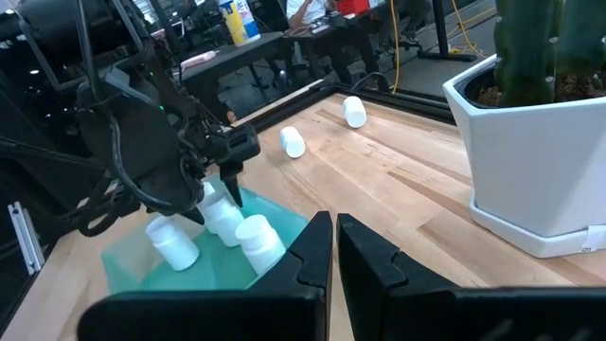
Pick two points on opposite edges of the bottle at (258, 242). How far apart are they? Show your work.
Real span ≈ 3.8 cm
Edges: (244, 252), (275, 232)
Apparent span = √((275 − 244)² + (252 − 232)²) = 37 px
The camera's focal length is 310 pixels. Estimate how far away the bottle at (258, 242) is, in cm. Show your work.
Distance = focal length × real span / apparent span = 310 × 3.8 / 37 = 31.8 cm
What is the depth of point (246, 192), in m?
0.384
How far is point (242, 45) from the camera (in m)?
1.241
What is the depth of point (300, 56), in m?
3.411
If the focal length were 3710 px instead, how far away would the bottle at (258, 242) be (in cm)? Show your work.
Distance = focal length × real span / apparent span = 3710 × 3.8 / 37 = 381.0 cm
